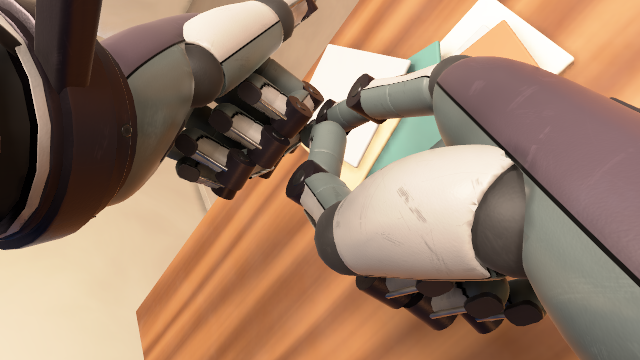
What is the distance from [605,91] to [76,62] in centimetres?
26.9

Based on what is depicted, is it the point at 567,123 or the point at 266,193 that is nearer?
the point at 567,123

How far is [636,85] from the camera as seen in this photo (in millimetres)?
241

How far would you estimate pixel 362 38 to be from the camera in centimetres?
40.3

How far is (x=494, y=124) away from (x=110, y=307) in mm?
1341

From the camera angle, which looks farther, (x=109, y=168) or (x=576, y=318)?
(x=109, y=168)

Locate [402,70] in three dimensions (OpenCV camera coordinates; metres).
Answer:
(0.061, -0.082, 0.326)

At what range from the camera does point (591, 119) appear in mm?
75

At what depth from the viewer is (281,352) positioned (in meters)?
0.384

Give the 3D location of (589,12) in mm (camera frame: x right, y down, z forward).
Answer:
(165, -103, 268)

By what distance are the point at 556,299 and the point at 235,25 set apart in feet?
0.469

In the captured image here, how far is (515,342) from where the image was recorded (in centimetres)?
25.4

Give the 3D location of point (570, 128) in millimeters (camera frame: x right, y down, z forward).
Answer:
(43, -9, 75)

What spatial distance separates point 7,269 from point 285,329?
1.067 metres

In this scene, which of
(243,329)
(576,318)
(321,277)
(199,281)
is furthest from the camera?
(199,281)

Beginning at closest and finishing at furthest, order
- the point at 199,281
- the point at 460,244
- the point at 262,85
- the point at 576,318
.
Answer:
the point at 576,318
the point at 460,244
the point at 262,85
the point at 199,281

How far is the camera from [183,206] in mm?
1772

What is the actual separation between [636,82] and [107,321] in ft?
4.200

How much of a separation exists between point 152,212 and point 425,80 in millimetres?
1639

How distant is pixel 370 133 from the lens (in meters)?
0.332

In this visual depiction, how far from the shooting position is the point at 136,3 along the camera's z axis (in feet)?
8.404

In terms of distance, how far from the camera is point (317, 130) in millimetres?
177
